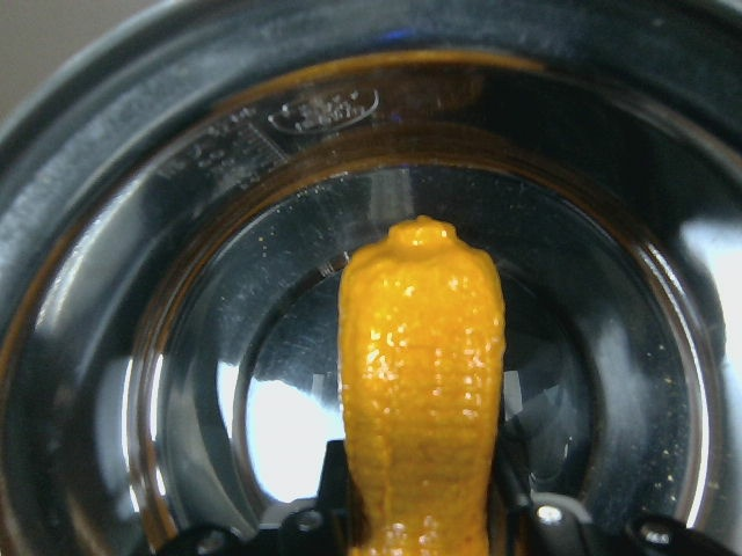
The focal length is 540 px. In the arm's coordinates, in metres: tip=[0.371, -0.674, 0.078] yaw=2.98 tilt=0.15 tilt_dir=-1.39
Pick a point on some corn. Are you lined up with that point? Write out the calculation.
Corn: pixel (421, 341)
Spot straight below the gripper: (414, 475)
Offset right in the picture ≈ 0.001 m
Offset up in the picture ≈ 0.042 m
Picture right, in the arm's axes = (cos(yaw), sin(yaw)) = (cos(2.98), sin(2.98)) = (-0.987, 0.161)
Picture up, in the arm's axes = (-sin(yaw), cos(yaw)) = (-0.161, -0.987)
Move = offset right × picture right + offset up × picture up = 0.001 × (-0.987, 0.161) + 0.042 × (-0.161, -0.987) = (-0.008, -0.041) m
Goal = tip + move = (0.371, -0.674) + (-0.008, -0.041) = (0.363, -0.715) m
Length of the move = √((-0.008)² + (-0.041)²) = 0.042 m
Lined up (within 0.02 m)? 0.042 ≥ 0.02, so no
